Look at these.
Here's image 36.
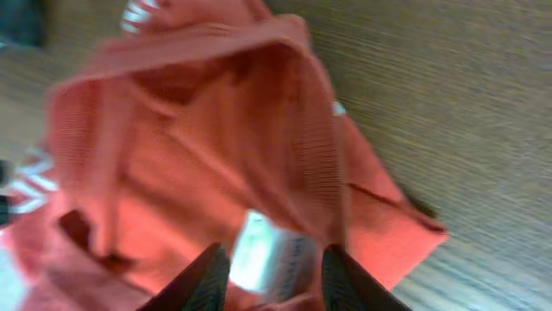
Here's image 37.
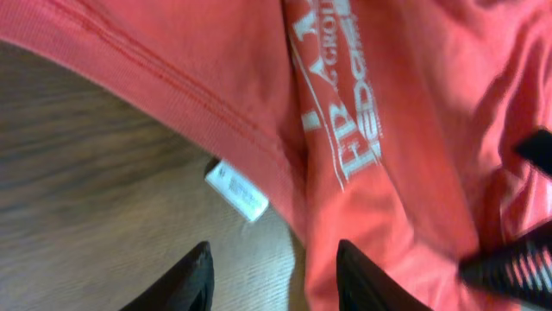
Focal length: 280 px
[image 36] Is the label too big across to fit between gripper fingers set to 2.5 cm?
Yes

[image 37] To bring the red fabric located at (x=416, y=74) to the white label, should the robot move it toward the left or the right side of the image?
left

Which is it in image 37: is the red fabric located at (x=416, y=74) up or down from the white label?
up

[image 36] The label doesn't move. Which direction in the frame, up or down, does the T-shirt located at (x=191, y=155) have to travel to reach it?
down

